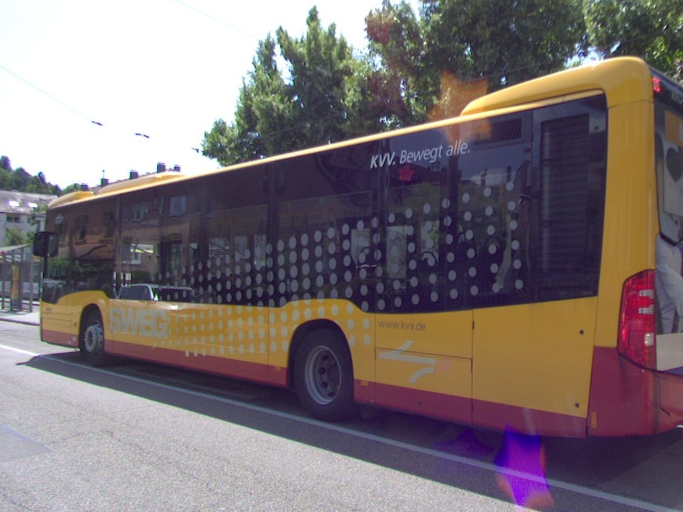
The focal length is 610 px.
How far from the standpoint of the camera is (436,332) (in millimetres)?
5049

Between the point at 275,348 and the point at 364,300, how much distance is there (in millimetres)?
1442

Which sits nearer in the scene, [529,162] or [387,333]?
[529,162]

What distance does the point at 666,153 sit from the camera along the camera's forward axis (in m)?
4.00

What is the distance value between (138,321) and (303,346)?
3.75 metres

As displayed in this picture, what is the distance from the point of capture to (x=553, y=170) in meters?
4.45

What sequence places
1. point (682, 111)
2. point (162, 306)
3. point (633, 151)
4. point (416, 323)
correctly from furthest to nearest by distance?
point (162, 306) > point (416, 323) > point (682, 111) > point (633, 151)

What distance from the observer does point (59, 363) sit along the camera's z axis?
11561 millimetres

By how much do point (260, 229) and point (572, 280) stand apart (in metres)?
6.40

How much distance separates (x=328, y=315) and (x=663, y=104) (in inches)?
140

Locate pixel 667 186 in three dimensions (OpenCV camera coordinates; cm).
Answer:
(228, -48, 402)

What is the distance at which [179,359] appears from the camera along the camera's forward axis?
832cm

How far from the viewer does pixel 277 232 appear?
10.8 metres

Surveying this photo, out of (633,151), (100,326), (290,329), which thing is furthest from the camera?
(100,326)

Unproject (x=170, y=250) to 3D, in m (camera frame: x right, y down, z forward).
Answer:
(-3.72, -0.11, 14.01)

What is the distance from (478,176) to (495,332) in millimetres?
1244

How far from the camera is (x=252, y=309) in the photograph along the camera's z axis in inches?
280

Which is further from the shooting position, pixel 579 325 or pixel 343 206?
pixel 343 206

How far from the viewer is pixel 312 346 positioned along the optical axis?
6376 millimetres

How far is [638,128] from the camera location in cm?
389

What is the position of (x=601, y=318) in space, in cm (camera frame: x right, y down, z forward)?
(179, 42, 399)

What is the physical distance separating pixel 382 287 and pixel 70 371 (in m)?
7.02

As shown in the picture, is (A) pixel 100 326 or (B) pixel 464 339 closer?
(B) pixel 464 339
